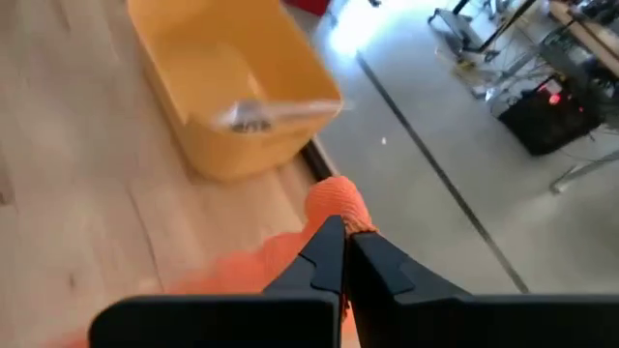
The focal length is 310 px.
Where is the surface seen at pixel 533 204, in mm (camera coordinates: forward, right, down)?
(2314, 1621, 222)

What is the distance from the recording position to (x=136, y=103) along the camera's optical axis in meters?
0.392

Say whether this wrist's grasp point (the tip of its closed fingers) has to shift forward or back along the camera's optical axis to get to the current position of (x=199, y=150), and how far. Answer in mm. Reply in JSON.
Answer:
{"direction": "forward", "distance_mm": 222}

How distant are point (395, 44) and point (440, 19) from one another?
931 mm

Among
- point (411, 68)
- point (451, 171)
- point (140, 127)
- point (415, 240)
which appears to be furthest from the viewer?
point (411, 68)

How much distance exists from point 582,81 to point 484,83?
2.343ft

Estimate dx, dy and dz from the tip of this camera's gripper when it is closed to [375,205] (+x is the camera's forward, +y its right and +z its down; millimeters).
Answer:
(1524, 303, 142)

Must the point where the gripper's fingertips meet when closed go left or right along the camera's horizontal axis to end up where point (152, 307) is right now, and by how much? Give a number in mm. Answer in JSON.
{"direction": "left", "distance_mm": 29}

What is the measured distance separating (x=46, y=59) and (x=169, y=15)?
0.154m

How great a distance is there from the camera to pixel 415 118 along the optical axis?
2.180 m

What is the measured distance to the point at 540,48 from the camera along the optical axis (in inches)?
102.05

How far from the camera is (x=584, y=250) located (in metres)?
2.293

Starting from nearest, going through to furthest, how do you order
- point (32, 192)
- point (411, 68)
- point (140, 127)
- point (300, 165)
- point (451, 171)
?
point (32, 192) → point (140, 127) → point (300, 165) → point (451, 171) → point (411, 68)

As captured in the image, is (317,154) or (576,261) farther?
(576,261)

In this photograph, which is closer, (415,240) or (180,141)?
(180,141)

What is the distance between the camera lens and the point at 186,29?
45.1cm

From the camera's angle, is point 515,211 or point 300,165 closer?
point 300,165

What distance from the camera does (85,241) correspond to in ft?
0.972

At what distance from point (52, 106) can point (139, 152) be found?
4.06 inches

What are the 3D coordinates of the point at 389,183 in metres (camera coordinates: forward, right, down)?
(1.760, 0.413, 0.048)

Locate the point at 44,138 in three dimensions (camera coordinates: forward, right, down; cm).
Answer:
(32.6, -28.6, -3.8)

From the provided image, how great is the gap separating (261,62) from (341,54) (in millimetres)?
1826

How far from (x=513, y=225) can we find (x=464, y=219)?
0.457m

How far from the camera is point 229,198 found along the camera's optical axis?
0.383 meters

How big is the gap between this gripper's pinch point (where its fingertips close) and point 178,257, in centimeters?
27.2

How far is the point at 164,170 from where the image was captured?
0.365 meters

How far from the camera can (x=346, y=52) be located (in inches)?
86.81
